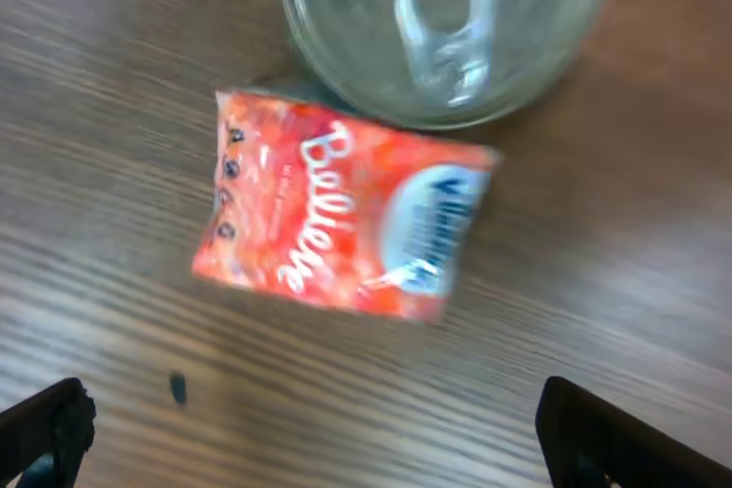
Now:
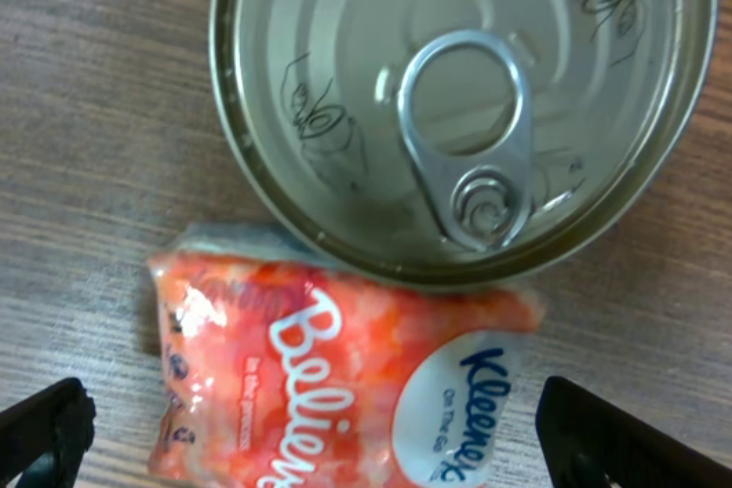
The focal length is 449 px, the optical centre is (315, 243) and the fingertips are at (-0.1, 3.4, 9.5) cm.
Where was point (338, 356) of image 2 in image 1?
[347, 170]
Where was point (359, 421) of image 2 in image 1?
[357, 223]
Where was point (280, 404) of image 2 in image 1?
[303, 203]
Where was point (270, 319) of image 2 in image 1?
[302, 138]
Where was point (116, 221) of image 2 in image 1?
[169, 87]
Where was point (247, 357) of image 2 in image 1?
[283, 164]
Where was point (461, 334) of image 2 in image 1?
[434, 165]
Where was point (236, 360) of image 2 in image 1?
[275, 166]
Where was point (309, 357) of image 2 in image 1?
[327, 170]
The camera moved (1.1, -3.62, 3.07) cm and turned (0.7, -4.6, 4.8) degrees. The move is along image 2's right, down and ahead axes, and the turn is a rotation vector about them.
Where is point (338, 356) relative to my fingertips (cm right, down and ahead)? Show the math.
Match in image 1: (347, 170)
Lens distortion: small
Without the rotation = (347, 170) rotated by (-0.7, 4.6, -4.8) degrees = (377, 171)
Shift in y = 171 - 356 = -185 px
Pixels from centre = 171 - 243 = -72 px
Depth = (focal length * move down - pixels from centre * move ahead) / shift = (449 * (-3.62) - (-72) * 3.07) / (-185) = (-1625.38 - (-221.04)) / (-185) = -1404.34 / (-185) = 7.6 cm
Right of the camera = (x - centre x) * depth / focal length = (338 - 315) * 7.6 / 449 = 0.4 cm
Down from the camera = (y - centre y) * depth / focal length = (356 - 243) * 7.6 / 449 = 1.9 cm
Offset = (right, down, depth) - fingertips = (0.4, 1.9, 7.6) - (-0.1, 3.4, 9.5) = (0.5, -1.5, -1.9) cm
Between the fingers? no
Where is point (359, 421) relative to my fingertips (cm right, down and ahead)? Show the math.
Match in image 1: (357, 223)
Lens distortion: small
Without the rotation = (357, 223) rotated by (-0.7, 4.6, -4.8) degrees = (392, 223)
Shift in y = 223 - 421 = -198 px
Pixels from centre = 223 - 243 = -20 px
Depth = (focal length * move down - pixels from centre * move ahead) / shift = (449 * (-3.62) - (-20) * 3.07) / (-198) = (-1625.38 - (-61.4)) / (-198) = -1563.98 / (-198) = 7.9 cm
Right of the camera = (x - centre x) * depth / focal length = (359 - 315) * 7.9 / 449 = 0.8 cm
Down from the camera = (y - centre y) * depth / focal length = (421 - 243) * 7.9 / 449 = 3.1 cm
Offset = (right, down, depth) - fingertips = (0.8, 3.1, 7.9) - (-0.1, 3.4, 9.5) = (0.9, -0.3, -1.6) cm
Between the fingers? yes
